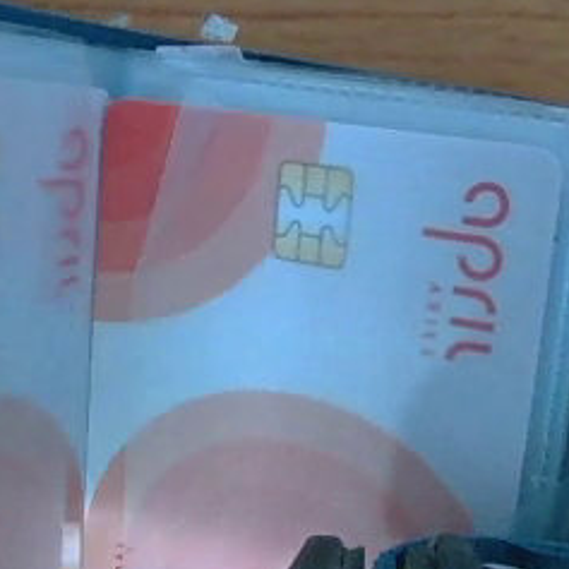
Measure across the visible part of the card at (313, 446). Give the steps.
Actual size ≈ 5.2 cm
Edge pixels: (89, 429), (523, 462)
Size in the image = √((523 - 89)² + (462 - 429)²) = 435 px
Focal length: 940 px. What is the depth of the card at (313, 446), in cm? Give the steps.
Distance = focal length × actual size / size in the image = 940 × 5.2 / 435 = 11.2 cm
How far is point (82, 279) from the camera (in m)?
0.11
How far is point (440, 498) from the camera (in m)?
0.10
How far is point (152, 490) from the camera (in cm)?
11.3
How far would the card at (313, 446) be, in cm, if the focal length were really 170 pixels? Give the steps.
Distance = focal length × actual size / size in the image = 170 × 5.2 / 435 = 2.0 cm
